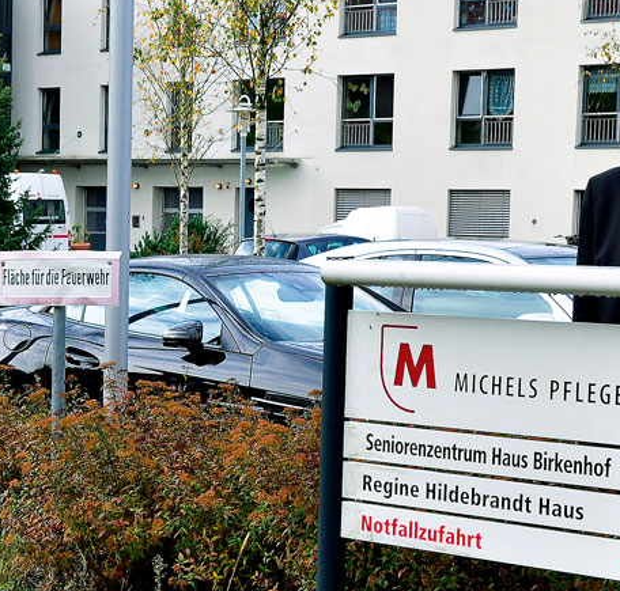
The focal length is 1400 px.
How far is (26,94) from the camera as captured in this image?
4736cm

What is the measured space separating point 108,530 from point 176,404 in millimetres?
750

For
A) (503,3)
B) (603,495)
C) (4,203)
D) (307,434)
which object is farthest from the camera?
(503,3)

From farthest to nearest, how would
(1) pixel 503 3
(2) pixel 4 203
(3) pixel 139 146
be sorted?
(3) pixel 139 146, (1) pixel 503 3, (2) pixel 4 203

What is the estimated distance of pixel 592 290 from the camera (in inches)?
135

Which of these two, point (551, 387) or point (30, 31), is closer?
point (551, 387)

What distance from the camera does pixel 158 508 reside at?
518 centimetres

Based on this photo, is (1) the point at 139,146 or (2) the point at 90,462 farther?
(1) the point at 139,146

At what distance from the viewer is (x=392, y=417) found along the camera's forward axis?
12.7 feet

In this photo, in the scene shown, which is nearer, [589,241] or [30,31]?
[589,241]

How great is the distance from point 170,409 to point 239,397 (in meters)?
0.51

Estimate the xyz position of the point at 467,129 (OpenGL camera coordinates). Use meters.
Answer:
(4.17, 4.41, -37.21)

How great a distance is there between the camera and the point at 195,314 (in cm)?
856

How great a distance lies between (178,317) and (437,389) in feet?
16.2

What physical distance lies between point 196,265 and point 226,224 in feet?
102

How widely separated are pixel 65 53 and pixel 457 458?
4390cm

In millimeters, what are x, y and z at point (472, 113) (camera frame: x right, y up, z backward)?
(4291, 4811, -36993)

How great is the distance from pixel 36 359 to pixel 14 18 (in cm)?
4016

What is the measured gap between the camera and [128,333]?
8447 millimetres

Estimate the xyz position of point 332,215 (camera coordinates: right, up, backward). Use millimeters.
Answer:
(633, 2265, -39522)

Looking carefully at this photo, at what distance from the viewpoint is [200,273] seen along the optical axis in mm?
8827

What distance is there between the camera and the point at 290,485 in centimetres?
484

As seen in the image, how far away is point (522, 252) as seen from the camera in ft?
35.8
